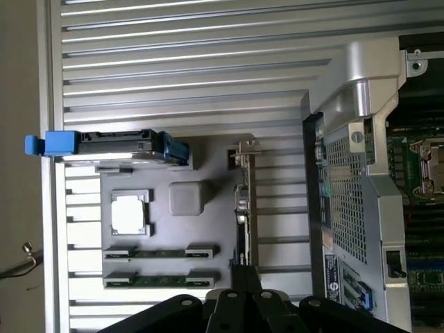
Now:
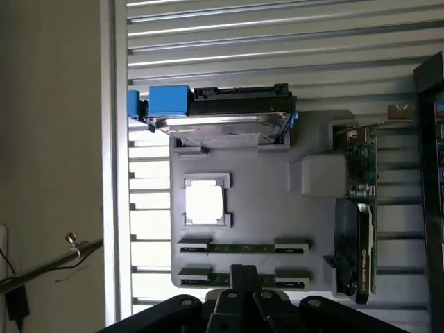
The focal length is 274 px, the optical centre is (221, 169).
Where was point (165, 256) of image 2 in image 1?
[97, 262]
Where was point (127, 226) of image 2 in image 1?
[65, 237]
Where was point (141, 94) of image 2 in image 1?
[77, 120]
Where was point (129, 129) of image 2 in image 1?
hidden
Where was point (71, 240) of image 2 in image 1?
[27, 249]
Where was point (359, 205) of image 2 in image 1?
[240, 217]
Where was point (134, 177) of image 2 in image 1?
[71, 193]
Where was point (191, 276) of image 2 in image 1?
[116, 279]
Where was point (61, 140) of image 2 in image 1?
hidden
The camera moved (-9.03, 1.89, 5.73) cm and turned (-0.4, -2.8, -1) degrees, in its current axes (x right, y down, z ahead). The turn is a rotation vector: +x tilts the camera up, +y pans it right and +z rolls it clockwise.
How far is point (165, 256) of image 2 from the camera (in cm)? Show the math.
Same point in image 1: (97, 262)
Lens distortion: small
Corrected for the turn = (97, 262) rotated by (0.4, 2.8, 1) degrees = (112, 256)
Parallax in x = 112 − 165 = -53 px
Pixels from centre = 112 − 221 = -109 px
Depth = (focal length × move right − pixels from centre × move ahead) / parallax = (274 × (-9.03) − (-109) × 5.73) / (-53) = (-2474.22 − (-624.57)) / (-53) = -1849.65 / (-53) = 34.9 cm
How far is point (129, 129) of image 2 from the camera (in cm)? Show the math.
Same point in image 1: hidden, so can't triangulate
Estimated depth ≈ 35.1 cm
